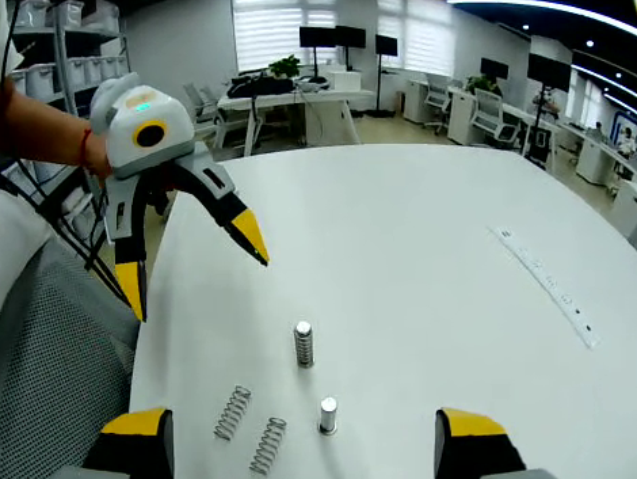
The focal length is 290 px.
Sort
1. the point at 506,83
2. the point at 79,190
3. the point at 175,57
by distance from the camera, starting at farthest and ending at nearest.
the point at 506,83
the point at 175,57
the point at 79,190

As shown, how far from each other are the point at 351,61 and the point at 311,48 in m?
0.700

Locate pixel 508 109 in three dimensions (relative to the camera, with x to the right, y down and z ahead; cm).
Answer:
(232.4, -169.3, 267.6)

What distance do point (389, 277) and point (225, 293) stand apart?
0.212 metres

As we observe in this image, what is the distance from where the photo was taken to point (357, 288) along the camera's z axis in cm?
34.7

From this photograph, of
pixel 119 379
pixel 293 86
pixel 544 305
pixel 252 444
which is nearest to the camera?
pixel 252 444

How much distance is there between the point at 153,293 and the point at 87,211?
6.276 feet

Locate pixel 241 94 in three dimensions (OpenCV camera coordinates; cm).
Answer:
(-58.5, -117.6, 201.3)

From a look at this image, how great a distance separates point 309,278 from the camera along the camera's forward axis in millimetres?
362

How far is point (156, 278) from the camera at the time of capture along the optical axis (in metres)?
0.367

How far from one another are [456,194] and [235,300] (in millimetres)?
494

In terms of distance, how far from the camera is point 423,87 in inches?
152.77

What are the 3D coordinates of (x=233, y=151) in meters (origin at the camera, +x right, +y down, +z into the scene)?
(-0.627, -0.682, 2.027)

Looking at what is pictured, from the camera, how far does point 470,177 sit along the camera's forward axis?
655mm

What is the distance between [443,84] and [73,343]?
476.3cm

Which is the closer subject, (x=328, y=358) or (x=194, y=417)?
(x=194, y=417)

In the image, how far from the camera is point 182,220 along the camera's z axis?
0.496 meters

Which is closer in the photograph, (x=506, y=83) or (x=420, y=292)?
(x=420, y=292)

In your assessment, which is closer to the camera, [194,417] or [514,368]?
[194,417]

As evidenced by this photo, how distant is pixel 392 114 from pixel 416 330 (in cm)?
505.2

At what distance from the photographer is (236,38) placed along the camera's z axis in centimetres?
345.8

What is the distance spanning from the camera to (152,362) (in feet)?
0.834

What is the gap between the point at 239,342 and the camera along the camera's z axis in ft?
0.923
